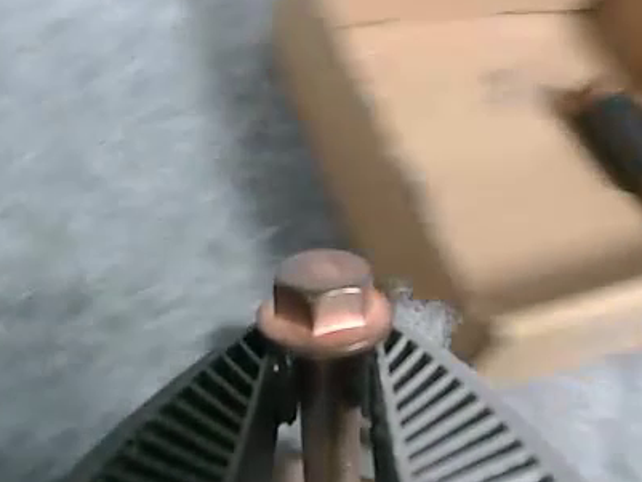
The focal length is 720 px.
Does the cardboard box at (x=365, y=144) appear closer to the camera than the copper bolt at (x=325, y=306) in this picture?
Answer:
no
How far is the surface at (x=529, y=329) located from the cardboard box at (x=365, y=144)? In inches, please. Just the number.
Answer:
2.8
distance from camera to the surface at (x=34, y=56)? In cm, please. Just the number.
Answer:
23.3
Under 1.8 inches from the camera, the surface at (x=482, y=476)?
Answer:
no
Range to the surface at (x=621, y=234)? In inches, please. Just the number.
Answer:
9.6
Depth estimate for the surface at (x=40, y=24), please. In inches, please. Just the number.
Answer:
9.5
